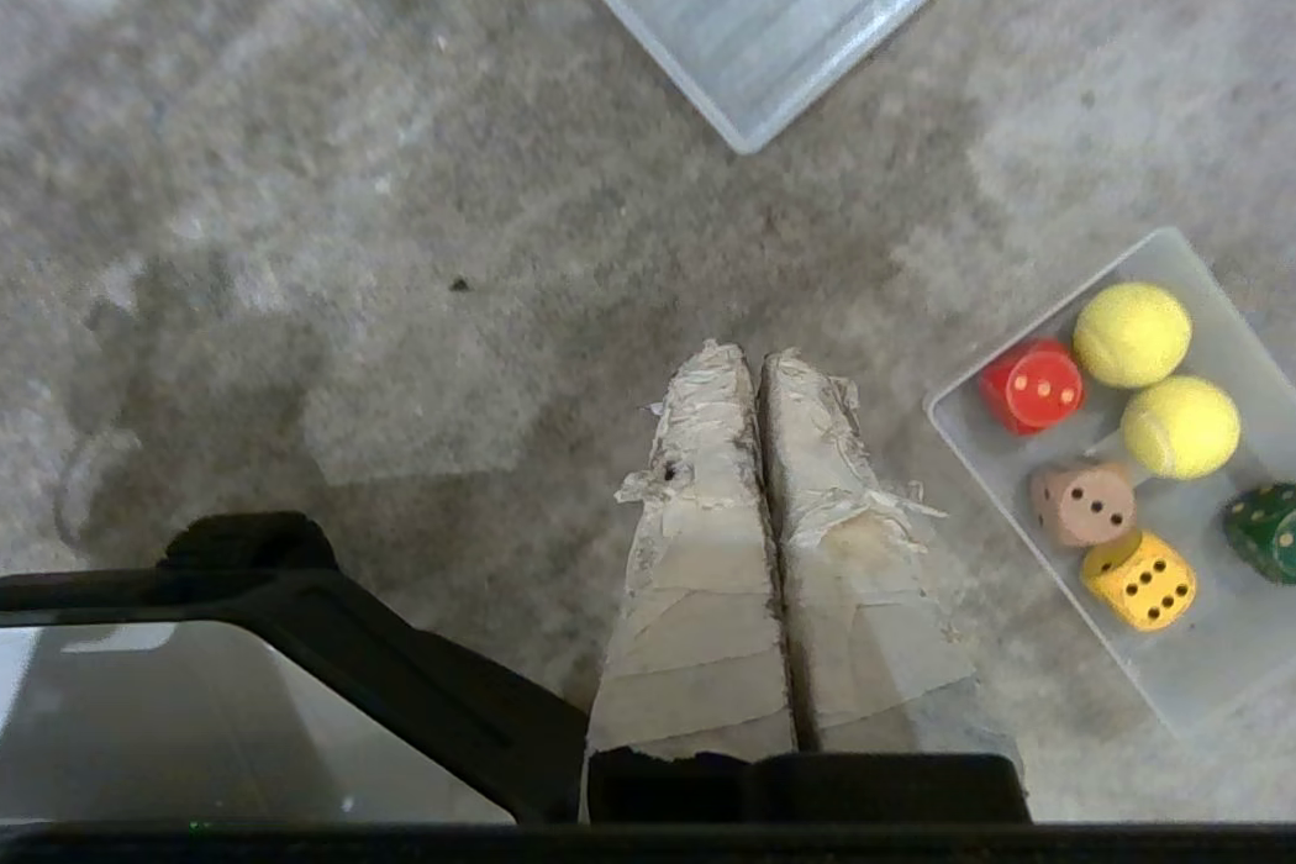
**Question:** Across the image, toward the green die at <1286, 533>, which way does the tan die at <1083, 502> need to go? Left or right?
**Answer:** Right.

**Question:** In the image, to move the green die at <1286, 533> to the red die at <1033, 385>, is the direction down or up?
**Answer:** Up.

**Question:** Looking at this image, is the red die at <1033, 385> placed to the right or the left of the green die at <1286, 533>?
**Answer:** Left.

